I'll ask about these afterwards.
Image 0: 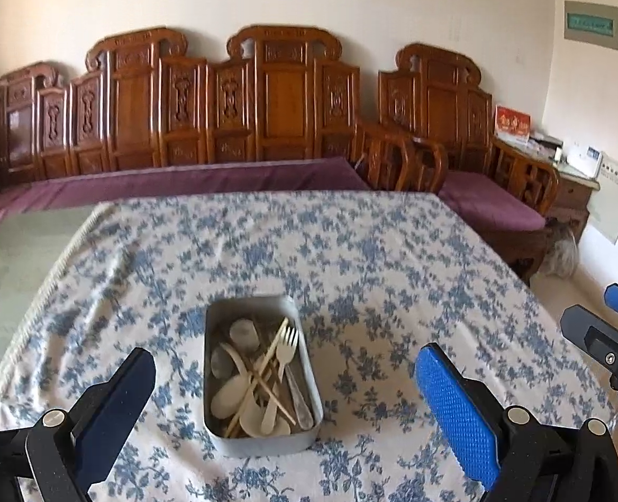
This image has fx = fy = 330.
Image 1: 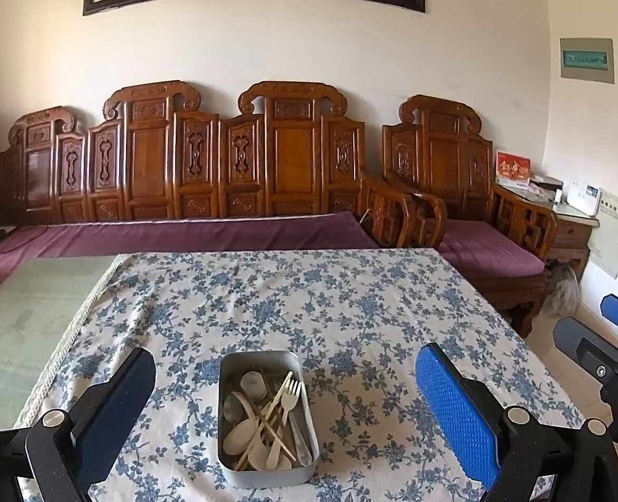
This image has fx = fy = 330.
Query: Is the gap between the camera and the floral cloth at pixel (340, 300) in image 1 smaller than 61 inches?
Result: yes
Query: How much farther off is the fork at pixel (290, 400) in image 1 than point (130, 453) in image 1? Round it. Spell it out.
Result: five inches
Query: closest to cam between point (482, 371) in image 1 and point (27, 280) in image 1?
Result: point (482, 371) in image 1
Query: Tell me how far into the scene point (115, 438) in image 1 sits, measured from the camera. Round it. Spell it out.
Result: three inches
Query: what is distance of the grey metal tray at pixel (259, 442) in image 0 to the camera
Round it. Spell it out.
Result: eleven inches
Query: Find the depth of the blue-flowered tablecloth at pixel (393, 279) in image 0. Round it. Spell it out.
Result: twenty-three inches
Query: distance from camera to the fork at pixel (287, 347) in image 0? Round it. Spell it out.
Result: sixteen inches
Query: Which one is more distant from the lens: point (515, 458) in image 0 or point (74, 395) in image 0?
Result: point (74, 395) in image 0
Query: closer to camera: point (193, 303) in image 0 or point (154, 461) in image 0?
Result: point (154, 461) in image 0
